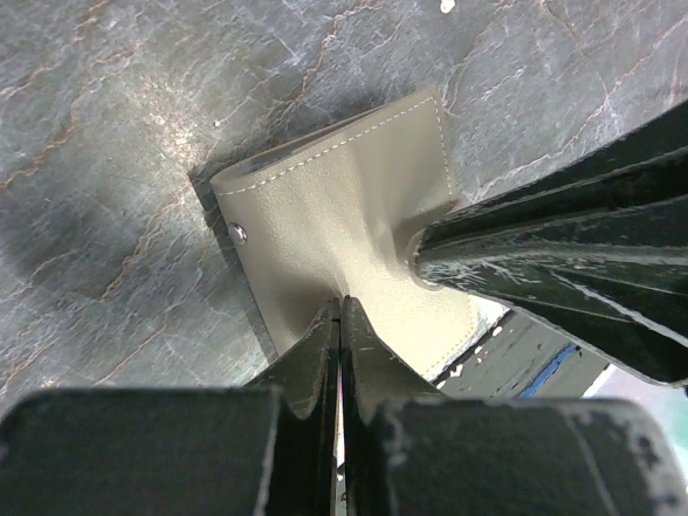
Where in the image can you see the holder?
(339, 210)

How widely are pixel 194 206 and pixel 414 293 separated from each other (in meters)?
0.082

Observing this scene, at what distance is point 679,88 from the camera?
28.7 cm

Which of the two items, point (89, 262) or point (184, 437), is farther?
point (89, 262)

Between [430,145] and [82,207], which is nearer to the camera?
[82,207]

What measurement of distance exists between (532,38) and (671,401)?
435 millimetres

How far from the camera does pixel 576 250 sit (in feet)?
0.347

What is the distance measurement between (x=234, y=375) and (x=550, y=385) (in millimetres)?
213

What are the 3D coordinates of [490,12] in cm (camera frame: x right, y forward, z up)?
(5.7, 17.5, 9.5)

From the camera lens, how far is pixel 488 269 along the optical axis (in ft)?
0.422

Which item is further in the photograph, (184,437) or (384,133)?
(384,133)

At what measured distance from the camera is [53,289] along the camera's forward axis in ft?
0.374

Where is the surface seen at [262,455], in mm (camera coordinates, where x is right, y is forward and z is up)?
(-6, 33, -14)

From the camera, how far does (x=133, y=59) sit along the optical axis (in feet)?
0.362

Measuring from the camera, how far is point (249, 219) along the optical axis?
12.2 cm

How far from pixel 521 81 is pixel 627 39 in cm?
9.2

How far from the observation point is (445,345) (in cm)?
18.6

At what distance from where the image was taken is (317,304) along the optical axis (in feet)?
0.466
